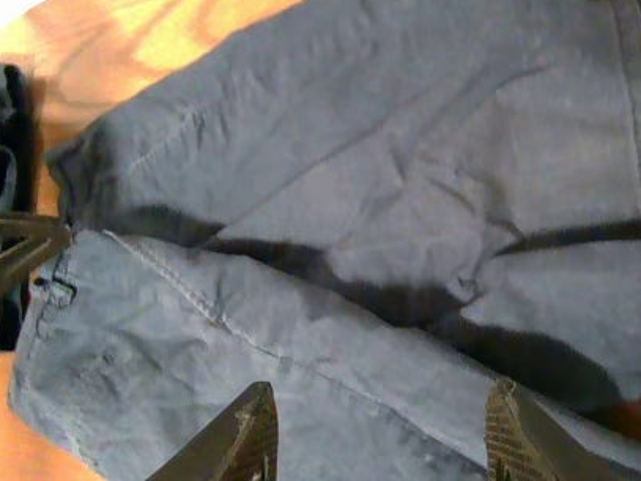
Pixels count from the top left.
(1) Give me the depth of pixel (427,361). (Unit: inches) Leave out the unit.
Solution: 9.4
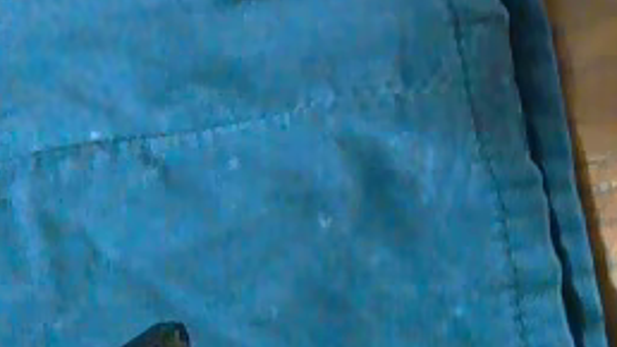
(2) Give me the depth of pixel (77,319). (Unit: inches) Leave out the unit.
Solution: 8.0
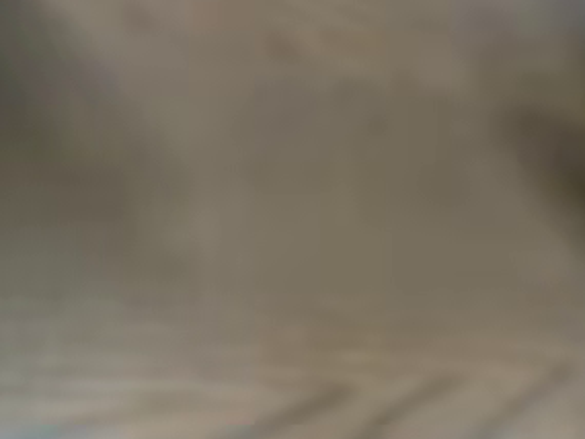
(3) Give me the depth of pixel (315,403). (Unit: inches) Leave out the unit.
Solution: 13.3
